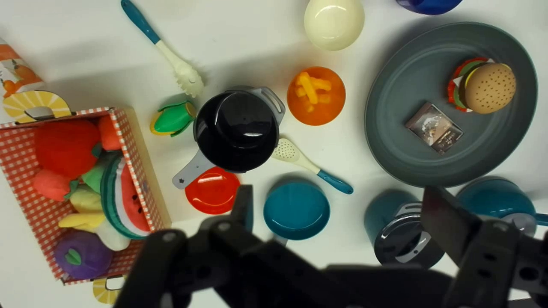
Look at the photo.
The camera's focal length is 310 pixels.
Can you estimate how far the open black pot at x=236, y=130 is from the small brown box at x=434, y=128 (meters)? ~0.31 m
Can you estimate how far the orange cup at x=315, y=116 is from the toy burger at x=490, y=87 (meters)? ~0.23 m
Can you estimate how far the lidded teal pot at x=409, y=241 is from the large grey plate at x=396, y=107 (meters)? ~0.21 m
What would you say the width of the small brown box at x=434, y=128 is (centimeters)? ~5 cm
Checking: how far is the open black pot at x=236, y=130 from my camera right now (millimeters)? ~505 mm
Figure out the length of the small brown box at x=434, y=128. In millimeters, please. ~79 mm
